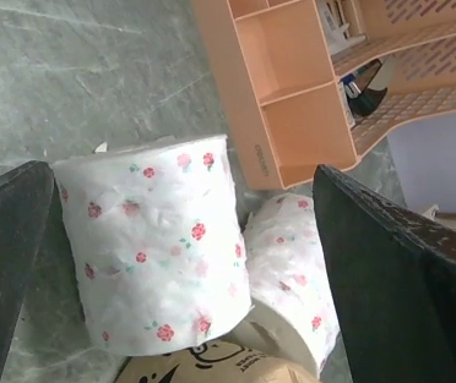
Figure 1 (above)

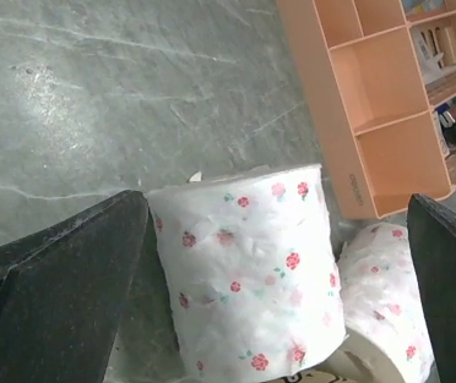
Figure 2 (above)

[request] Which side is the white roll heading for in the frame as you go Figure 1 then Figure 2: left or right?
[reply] right
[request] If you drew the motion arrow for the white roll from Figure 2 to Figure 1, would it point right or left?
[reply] left
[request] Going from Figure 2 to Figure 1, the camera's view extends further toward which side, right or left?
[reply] right
